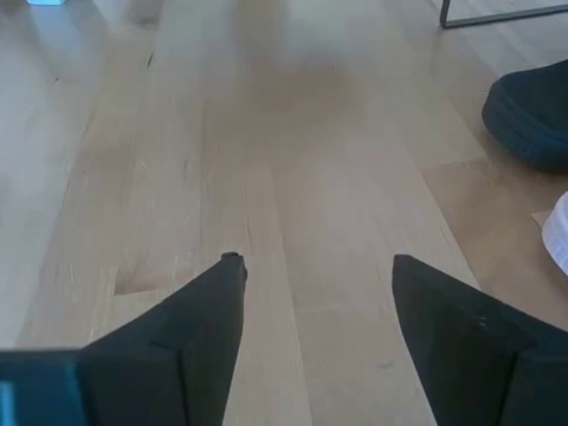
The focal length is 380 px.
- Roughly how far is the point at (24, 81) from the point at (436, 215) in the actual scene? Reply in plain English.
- From the point at (24, 81) to the point at (436, 215) it is 386 mm.
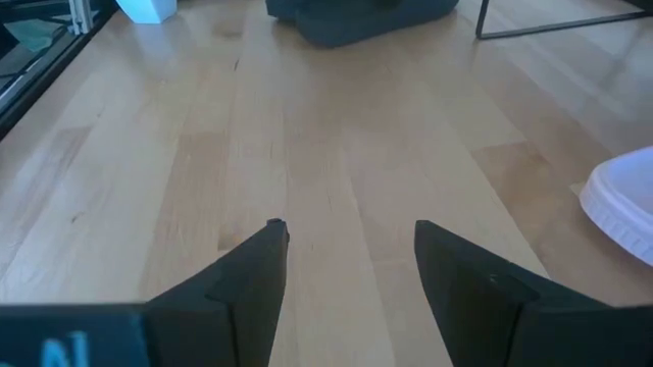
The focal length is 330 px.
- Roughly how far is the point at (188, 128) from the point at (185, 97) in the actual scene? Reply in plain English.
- From the point at (188, 128) to the point at (185, 97) it is 59 mm.
